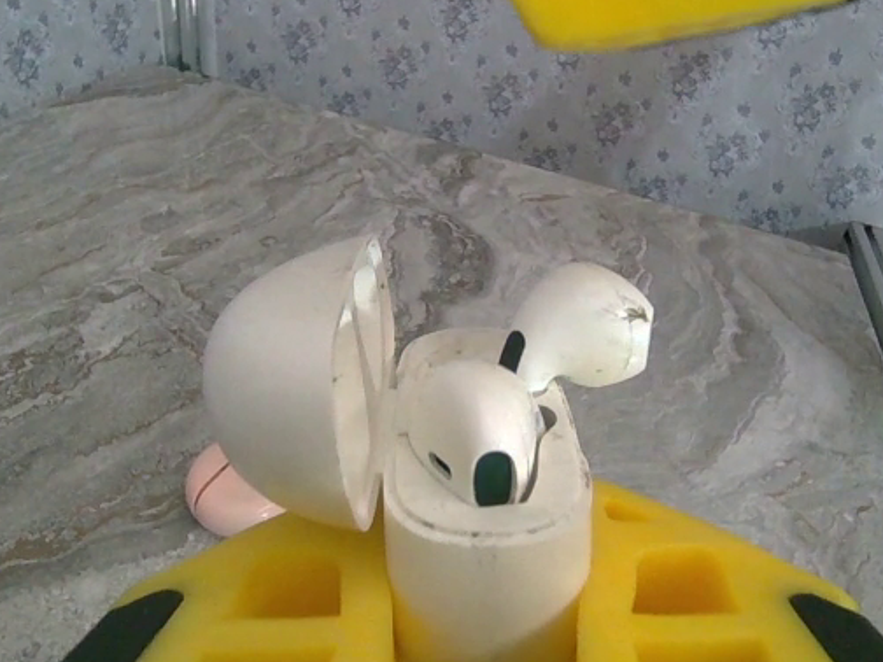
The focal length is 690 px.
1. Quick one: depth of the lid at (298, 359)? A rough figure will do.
~6 cm.
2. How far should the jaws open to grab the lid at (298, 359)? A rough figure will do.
~2 cm.
